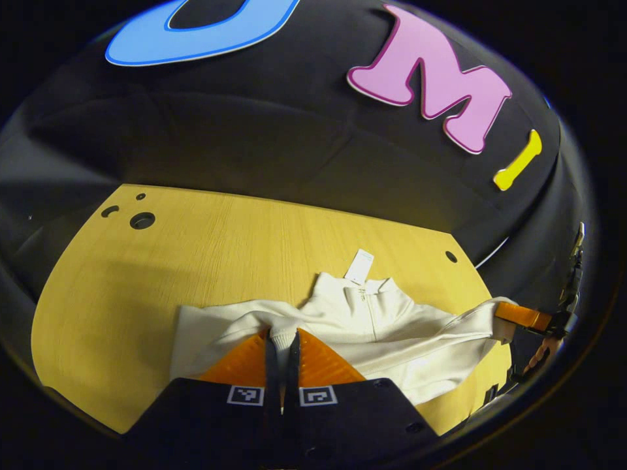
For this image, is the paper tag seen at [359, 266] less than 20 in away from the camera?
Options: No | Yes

Yes

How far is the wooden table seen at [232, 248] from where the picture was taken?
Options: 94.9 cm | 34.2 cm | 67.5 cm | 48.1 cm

34.2 cm

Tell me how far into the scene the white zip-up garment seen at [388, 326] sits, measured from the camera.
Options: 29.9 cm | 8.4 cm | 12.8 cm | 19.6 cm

29.9 cm

